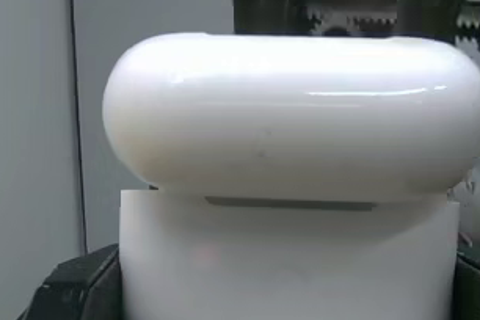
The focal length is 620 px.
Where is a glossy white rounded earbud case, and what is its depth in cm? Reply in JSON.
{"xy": [289, 251], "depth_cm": 8.6}
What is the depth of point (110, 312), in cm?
8.7
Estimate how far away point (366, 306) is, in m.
0.086
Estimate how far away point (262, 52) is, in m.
0.075
